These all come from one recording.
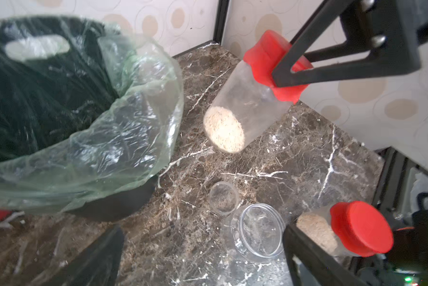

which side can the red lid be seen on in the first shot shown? right
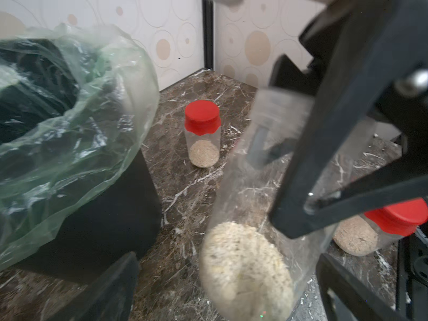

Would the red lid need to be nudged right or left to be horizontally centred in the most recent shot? left
